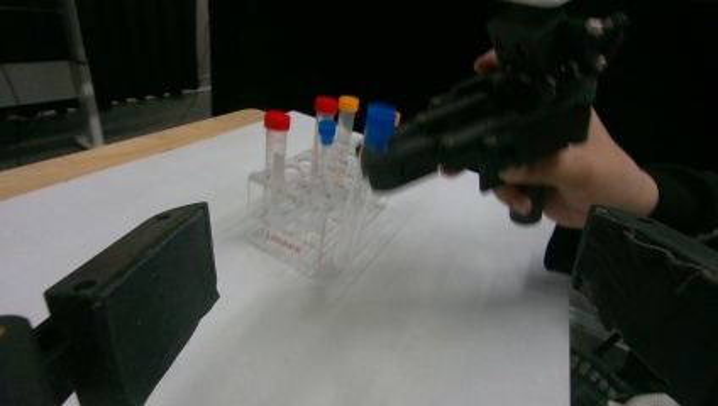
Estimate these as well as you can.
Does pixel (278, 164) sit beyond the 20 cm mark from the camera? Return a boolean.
true
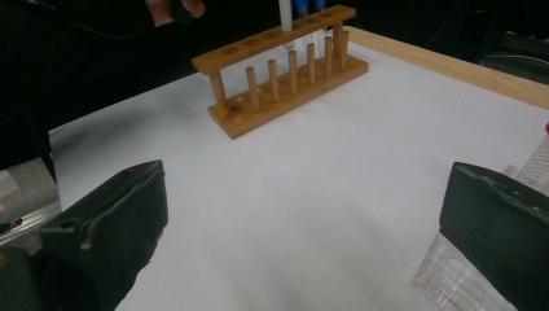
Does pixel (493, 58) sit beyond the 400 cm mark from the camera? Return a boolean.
false
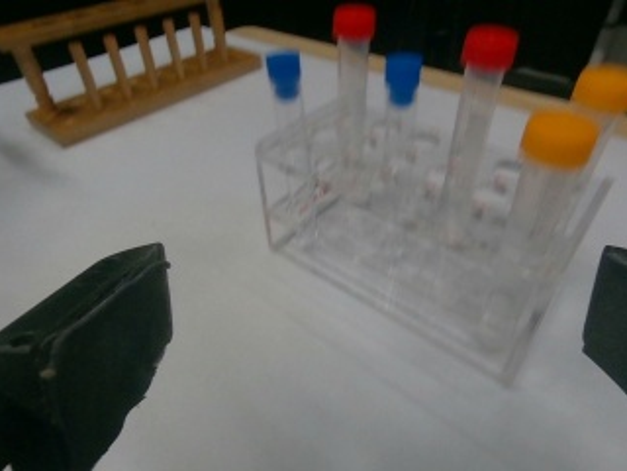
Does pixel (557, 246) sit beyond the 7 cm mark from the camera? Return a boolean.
true
